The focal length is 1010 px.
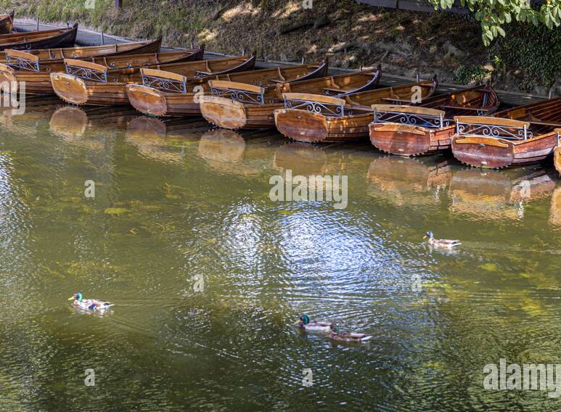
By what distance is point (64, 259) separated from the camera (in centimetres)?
1405

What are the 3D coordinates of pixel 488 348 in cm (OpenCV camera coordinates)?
(237, 163, 1145)

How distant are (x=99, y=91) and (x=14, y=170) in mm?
5708

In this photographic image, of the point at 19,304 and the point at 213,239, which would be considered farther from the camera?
the point at 213,239

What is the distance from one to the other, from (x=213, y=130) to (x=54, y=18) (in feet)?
40.9

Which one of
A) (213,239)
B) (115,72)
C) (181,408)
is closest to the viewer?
(181,408)

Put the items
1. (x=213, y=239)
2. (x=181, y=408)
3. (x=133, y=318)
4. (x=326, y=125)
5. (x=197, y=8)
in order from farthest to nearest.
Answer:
(x=197, y=8)
(x=326, y=125)
(x=213, y=239)
(x=133, y=318)
(x=181, y=408)

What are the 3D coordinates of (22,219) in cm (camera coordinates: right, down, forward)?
(-397, 21, 1562)

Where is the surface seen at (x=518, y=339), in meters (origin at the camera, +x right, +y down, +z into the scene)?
(2.78, 1.55, 11.69)

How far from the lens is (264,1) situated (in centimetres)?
2946

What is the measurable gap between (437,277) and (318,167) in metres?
5.93

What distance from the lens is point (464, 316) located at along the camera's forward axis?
485 inches

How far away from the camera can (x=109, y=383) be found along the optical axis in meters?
10.6

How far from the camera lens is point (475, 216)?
16153 mm

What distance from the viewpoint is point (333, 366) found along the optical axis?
433 inches

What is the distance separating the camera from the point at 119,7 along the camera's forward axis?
31164 millimetres

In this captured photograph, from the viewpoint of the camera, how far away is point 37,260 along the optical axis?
553 inches

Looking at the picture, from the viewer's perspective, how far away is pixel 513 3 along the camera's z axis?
61.1 feet

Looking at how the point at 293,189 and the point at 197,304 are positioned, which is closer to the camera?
the point at 197,304

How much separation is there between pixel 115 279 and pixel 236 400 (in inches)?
145

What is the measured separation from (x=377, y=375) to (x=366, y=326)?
1.26 meters

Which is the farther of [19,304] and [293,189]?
[293,189]

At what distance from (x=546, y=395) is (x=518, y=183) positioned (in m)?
8.15
